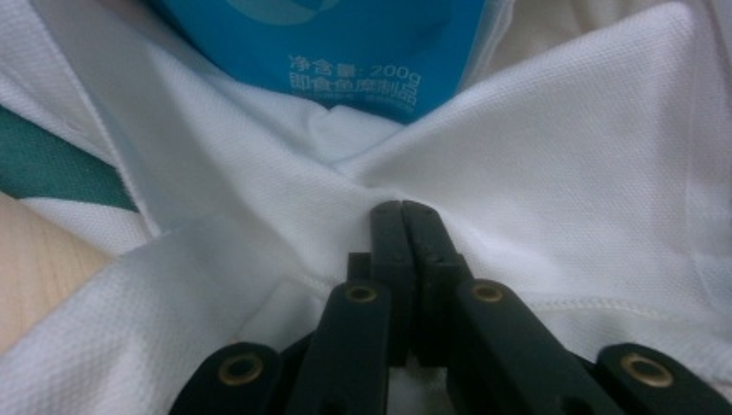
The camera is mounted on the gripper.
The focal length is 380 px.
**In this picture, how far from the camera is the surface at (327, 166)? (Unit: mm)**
109 mm

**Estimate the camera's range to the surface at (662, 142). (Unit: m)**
0.101 m

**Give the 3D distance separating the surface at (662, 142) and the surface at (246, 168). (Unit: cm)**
11.5 cm

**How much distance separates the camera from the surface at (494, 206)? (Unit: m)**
0.115 m

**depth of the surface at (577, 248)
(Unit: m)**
0.111 m

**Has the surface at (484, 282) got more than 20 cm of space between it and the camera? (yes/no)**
no

